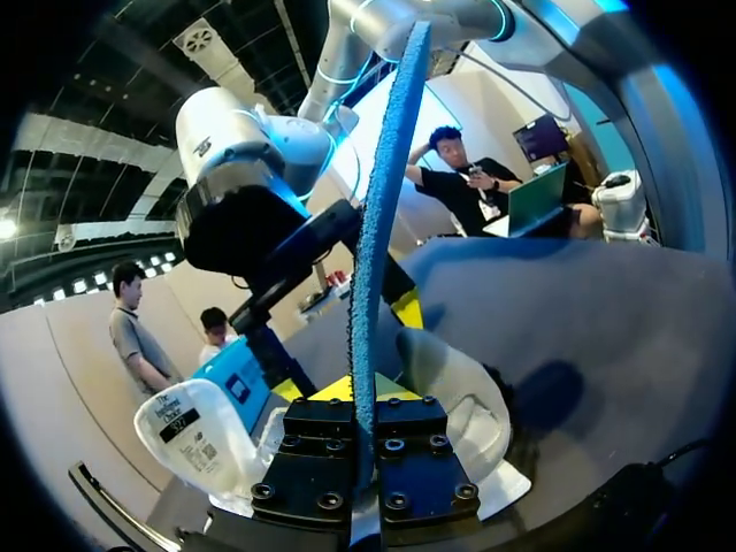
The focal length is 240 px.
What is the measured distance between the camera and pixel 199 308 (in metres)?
2.096

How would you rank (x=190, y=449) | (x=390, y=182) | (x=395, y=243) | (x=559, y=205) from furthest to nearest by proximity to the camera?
(x=395, y=243), (x=559, y=205), (x=190, y=449), (x=390, y=182)

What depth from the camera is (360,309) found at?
72mm

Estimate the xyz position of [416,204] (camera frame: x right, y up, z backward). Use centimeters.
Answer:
(43.7, 66.4, -198.7)

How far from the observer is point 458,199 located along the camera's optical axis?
126.4 cm

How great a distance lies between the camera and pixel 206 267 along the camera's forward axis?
0.411 feet

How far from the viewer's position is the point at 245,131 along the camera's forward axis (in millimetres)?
167

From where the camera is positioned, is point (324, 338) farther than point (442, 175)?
No

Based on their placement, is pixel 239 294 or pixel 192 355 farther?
pixel 239 294

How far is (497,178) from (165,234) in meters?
7.567

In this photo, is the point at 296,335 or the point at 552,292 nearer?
the point at 552,292

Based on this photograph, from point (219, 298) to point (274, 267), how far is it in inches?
102.46

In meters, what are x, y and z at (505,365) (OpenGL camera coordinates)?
(0.132, -0.079, -0.194)

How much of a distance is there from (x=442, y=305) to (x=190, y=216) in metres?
0.380

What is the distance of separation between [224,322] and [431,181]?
5.505 feet

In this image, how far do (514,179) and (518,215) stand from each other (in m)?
0.592

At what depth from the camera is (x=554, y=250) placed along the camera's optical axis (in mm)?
288

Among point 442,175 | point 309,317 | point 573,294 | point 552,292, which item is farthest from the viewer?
point 309,317

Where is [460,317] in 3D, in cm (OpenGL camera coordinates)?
(13.4, -5.2, -32.4)

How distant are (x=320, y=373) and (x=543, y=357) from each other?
39.2 centimetres

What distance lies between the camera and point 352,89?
0.428 meters

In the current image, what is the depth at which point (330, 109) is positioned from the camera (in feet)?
1.624

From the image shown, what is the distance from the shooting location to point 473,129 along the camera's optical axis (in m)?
1.870
